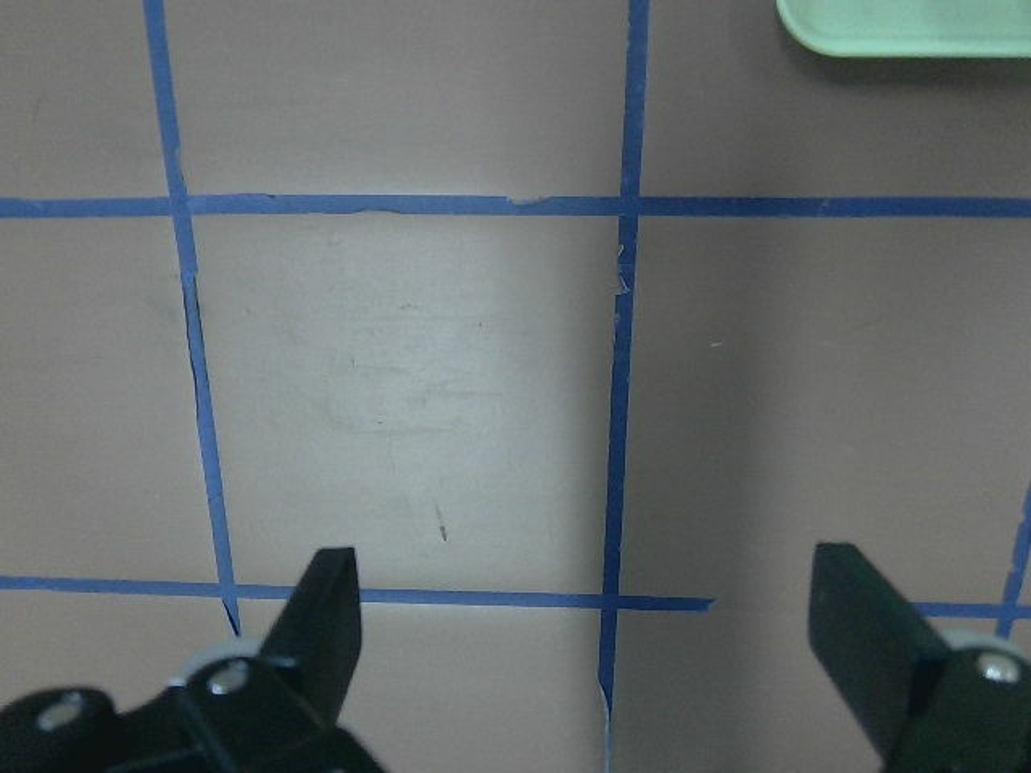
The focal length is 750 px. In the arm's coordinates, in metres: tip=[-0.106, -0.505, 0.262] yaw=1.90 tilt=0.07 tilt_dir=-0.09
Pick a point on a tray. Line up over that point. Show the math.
Tray: pixel (901, 24)
Where the gripper would land: (573, 326)
Gap right in the image: about 0.159 m
Gap up in the image: about 0.147 m
Image right, in the arm's axes = (cos(yaw), sin(yaw)) = (cos(1.90), sin(1.90)) = (-0.323, 0.946)
Image up, in the arm's axes = (-sin(yaw), cos(yaw)) = (-0.946, -0.323)
Move = gap right * image right + gap up * image up = 0.159 * (-0.323, 0.946) + 0.147 * (-0.946, -0.323) = (-0.190, 0.103) m
New position = tip + move = (-0.106, -0.505) + (-0.190, 0.103) = (-0.296, -0.402) m
Distance to move = sqrt((-0.190)^2 + 0.103^2) = 0.216 m
Lined up before the move (within 0.02 m)? 0.216 >= 0.02, so no
